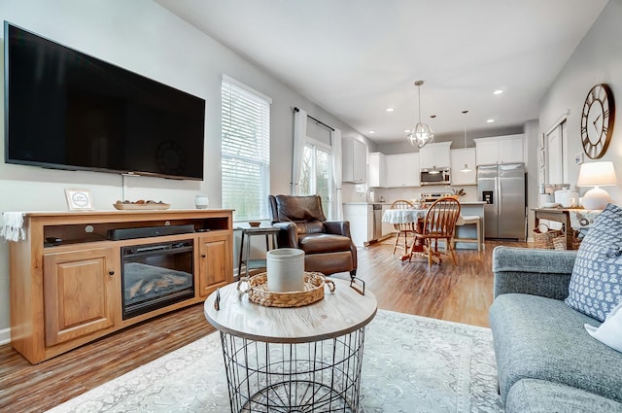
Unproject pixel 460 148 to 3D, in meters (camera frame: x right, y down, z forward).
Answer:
(3.92, -1.53, 7.64)

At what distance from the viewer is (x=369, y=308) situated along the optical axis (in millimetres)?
1063

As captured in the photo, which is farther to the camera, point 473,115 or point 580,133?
point 473,115

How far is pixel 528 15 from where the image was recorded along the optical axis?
2809 millimetres

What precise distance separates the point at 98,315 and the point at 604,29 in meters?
4.82

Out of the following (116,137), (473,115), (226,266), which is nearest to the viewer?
(116,137)

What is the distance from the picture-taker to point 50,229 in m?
1.93

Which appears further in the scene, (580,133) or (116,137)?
(580,133)

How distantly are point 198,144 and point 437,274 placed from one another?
10.3 feet

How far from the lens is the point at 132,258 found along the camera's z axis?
6.68ft

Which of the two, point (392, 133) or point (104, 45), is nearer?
point (104, 45)

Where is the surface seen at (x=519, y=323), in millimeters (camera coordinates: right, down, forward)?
(717, 401, 999)

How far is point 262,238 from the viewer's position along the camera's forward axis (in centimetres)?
391

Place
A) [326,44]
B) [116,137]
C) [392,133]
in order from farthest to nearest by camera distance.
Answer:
[392,133] > [326,44] > [116,137]

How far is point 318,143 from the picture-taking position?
532cm

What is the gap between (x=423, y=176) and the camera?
772cm

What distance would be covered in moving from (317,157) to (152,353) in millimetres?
4237

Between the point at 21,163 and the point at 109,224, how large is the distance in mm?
626

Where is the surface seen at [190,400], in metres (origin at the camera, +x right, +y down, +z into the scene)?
(-0.53, 0.85, 1.27)

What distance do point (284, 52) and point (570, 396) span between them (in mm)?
3738

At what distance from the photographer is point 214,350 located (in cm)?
173

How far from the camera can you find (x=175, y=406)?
1.23m

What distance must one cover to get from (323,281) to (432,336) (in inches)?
42.1
